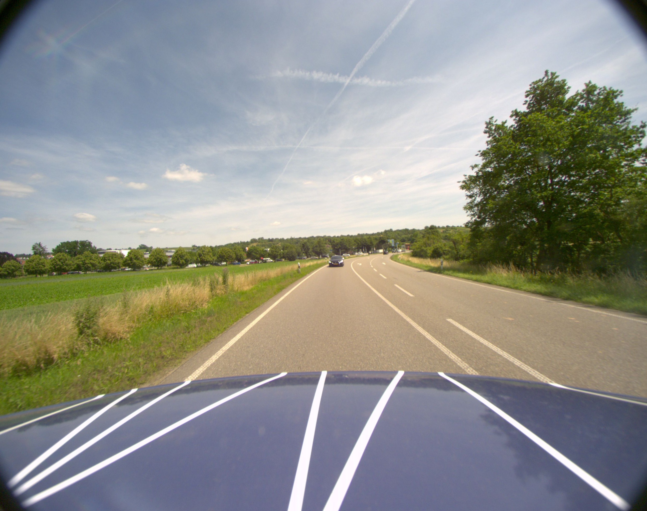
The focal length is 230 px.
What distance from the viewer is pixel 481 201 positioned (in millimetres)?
19048

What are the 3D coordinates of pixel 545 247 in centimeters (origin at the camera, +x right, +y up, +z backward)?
(1649, 80, -1700)

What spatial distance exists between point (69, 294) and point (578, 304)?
119 ft

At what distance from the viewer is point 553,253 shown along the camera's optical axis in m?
16.1

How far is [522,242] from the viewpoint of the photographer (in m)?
19.9

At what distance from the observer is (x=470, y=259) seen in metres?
30.9

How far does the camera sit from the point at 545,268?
52.8 feet

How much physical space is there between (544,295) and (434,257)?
33064 millimetres

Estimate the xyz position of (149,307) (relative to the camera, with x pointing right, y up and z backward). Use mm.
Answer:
(-4600, -1300, -5956)

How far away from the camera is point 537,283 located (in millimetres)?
9823

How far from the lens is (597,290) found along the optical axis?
757cm

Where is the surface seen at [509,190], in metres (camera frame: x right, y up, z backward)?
(14.06, 5.15, -17.27)

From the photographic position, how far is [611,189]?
38.9 ft

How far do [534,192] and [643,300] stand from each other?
370 inches

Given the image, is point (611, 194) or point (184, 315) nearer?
point (184, 315)

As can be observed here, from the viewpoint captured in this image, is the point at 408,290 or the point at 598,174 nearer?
the point at 408,290

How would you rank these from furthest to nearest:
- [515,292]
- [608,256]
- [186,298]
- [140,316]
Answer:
[608,256] > [515,292] > [186,298] > [140,316]

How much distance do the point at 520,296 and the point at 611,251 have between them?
8.80 meters

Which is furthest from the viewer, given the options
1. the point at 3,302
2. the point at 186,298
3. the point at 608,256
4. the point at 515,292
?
the point at 3,302

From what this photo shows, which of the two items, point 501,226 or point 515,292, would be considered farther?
point 501,226

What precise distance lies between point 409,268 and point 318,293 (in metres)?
15.9

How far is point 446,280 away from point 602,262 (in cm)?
925

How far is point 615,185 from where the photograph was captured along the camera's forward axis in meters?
11.8
